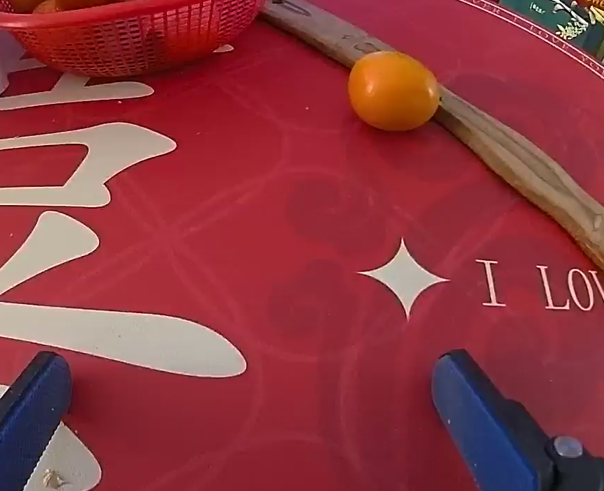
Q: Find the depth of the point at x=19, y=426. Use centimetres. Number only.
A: 7.1
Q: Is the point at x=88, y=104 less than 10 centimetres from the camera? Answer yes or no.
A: No.
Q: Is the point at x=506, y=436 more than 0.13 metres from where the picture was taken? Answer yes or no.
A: No.
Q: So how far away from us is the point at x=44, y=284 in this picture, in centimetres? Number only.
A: 12.1
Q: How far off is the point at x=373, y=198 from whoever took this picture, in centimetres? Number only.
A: 15.5
